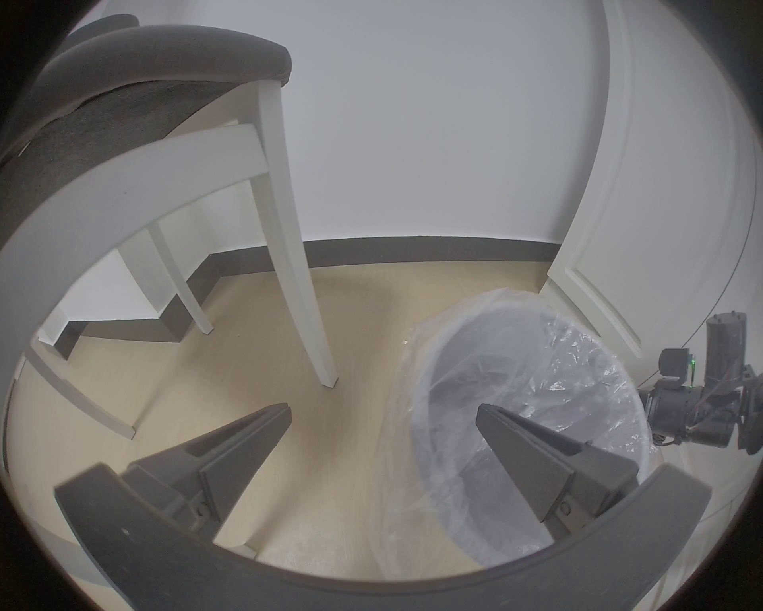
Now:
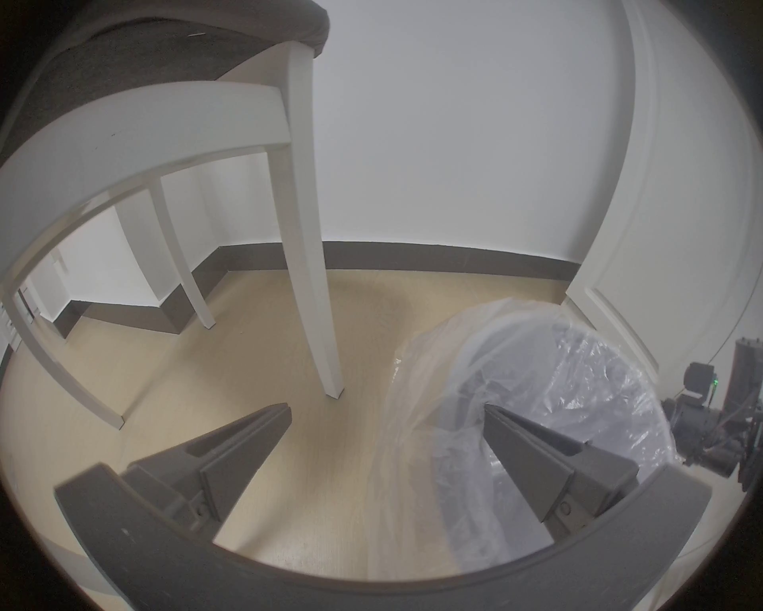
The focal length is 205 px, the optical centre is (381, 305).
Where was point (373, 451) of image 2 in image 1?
[368, 433]
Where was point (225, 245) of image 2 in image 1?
[215, 253]
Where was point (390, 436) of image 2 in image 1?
[383, 418]
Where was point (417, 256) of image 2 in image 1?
[401, 248]
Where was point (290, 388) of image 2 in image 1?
[289, 382]
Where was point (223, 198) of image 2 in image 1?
[209, 207]
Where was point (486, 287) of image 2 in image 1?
[469, 274]
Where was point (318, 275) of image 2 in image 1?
[303, 277]
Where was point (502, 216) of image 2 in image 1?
[481, 204]
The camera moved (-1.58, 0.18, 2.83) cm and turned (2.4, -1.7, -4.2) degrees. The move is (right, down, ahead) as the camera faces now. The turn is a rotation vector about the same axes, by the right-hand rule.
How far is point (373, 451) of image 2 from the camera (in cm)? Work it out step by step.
Match in image 1: (368, 433)
Lens distortion: too large to triangulate
Estimated depth: about 27.1 cm
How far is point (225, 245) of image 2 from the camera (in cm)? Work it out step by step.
Match in image 1: (215, 253)
Lens distortion: too large to triangulate
Estimated depth: about 54.0 cm
